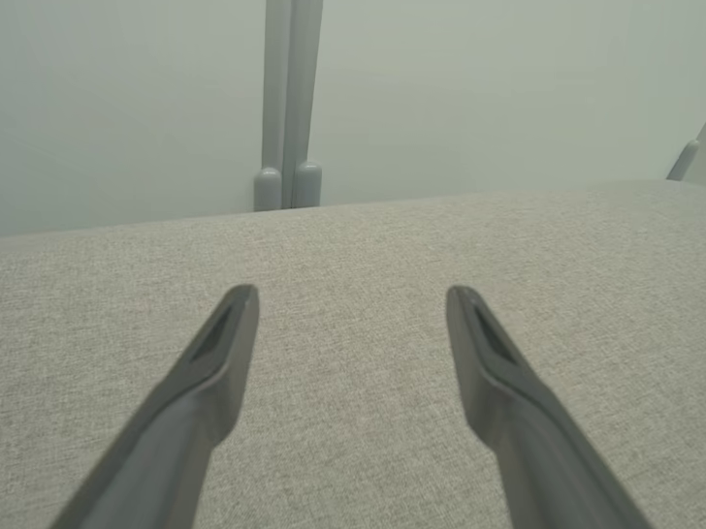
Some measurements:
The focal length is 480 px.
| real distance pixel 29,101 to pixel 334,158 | 37.0 cm |
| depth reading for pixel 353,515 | 16.0 cm |
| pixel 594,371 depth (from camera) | 23.5 cm |
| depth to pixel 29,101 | 46.5 cm |
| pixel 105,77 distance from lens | 48.4 cm |
